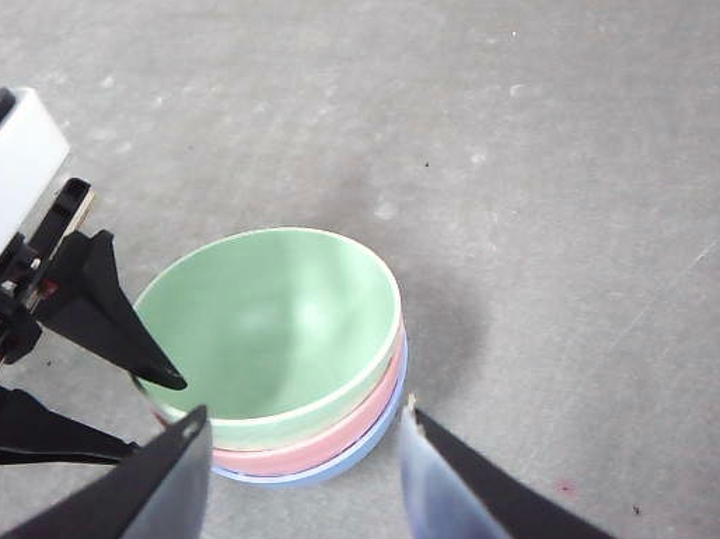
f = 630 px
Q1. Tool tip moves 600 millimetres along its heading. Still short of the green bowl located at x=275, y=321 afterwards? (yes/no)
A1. No

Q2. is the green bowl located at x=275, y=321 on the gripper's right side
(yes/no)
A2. No

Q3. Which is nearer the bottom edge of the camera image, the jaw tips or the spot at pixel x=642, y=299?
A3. The jaw tips

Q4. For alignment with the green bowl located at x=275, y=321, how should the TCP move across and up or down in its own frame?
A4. Left: 19 millimetres and down: 86 millimetres

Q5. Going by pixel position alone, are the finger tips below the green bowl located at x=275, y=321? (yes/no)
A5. Yes

